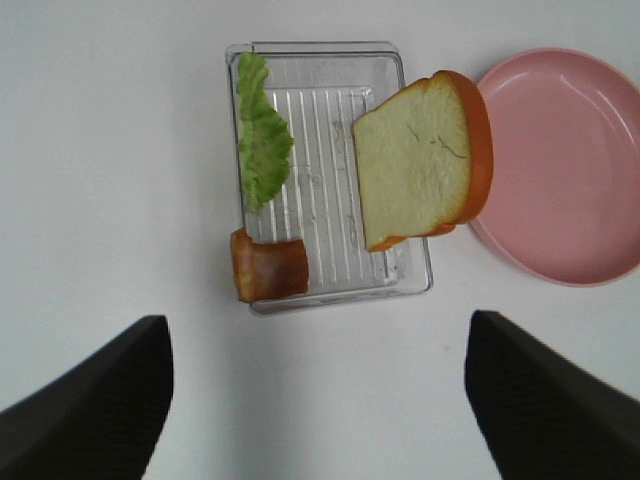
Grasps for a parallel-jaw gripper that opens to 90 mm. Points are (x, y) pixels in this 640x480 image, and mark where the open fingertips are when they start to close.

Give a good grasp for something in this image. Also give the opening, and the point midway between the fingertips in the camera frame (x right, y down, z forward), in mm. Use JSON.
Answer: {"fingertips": [[212, 268], [267, 268]], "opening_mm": 36, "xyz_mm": [-51, 33, 326]}

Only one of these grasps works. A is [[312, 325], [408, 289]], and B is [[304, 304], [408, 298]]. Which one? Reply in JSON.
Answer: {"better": "B", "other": "blocked"}

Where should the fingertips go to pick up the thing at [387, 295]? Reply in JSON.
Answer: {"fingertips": [[311, 308], [402, 292]]}

